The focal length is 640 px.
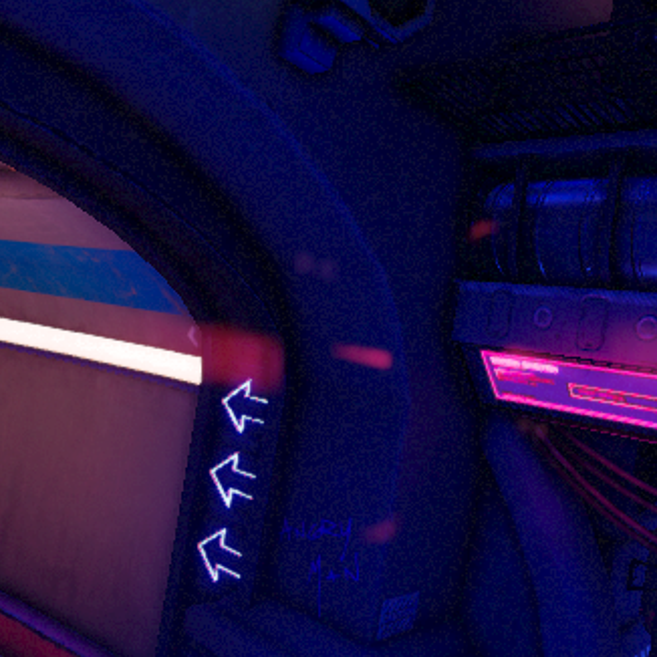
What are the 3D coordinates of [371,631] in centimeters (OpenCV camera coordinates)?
(72, 470, 976)

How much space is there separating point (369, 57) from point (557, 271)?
160 inches

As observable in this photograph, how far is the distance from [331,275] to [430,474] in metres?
3.61

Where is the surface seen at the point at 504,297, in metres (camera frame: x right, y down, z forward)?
(2.74, -0.46, 9.57)

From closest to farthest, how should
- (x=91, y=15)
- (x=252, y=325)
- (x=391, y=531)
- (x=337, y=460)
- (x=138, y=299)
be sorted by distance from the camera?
(x=91, y=15) < (x=391, y=531) < (x=337, y=460) < (x=252, y=325) < (x=138, y=299)

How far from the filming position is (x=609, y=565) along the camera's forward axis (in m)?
11.4

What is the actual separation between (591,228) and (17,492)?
53.6 ft

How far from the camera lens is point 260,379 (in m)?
12.4

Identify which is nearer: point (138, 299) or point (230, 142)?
point (230, 142)

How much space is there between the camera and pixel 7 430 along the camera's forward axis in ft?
62.3

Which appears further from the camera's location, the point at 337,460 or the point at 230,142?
the point at 337,460

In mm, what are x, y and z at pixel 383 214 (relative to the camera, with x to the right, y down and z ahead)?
(842, -1566, 9066)

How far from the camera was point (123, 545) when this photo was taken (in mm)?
15794

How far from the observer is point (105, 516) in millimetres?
16323

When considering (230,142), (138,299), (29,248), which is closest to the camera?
(230,142)

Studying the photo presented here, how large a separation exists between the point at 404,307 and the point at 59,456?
11830 millimetres

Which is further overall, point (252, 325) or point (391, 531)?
point (252, 325)

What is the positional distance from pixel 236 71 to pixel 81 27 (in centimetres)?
165

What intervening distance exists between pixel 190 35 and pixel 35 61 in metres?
2.60

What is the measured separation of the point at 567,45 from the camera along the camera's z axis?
6739mm

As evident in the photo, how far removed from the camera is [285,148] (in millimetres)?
8167

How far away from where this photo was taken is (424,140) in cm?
950

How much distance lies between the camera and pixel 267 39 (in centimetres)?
755
